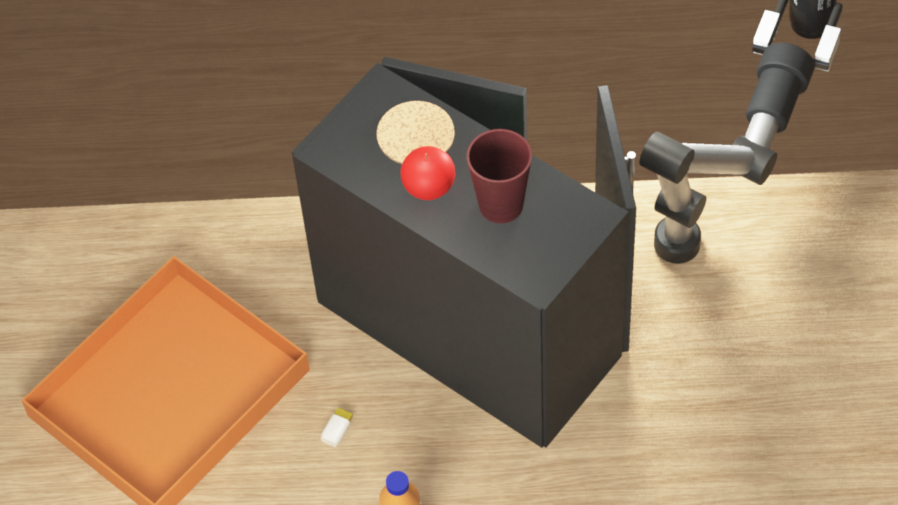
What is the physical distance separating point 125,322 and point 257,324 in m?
0.20

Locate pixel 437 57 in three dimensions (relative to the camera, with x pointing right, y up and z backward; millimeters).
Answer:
(-24, 409, -4679)

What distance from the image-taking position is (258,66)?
184.45 inches

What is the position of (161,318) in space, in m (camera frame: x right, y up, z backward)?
(-0.418, -0.095, -3.253)

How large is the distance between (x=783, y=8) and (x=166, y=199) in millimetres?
1638

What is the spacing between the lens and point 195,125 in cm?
460.9

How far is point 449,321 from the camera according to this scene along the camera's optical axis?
300.8cm

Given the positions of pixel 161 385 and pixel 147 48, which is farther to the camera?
pixel 147 48

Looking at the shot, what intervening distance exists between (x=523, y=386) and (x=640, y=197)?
1.511 feet

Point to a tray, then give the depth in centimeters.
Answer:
[166,386], 319.1 centimeters

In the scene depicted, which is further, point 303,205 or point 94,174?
point 94,174

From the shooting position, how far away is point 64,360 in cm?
317.0

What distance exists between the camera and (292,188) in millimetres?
4514

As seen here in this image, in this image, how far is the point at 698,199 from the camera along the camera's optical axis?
3.17 meters

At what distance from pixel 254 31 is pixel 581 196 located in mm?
1972

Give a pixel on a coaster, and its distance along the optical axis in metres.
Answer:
[414, 129], 2.957 metres

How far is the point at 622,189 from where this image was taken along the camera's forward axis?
2.90 metres

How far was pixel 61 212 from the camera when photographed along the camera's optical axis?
336.5cm

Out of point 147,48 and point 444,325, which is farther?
point 147,48
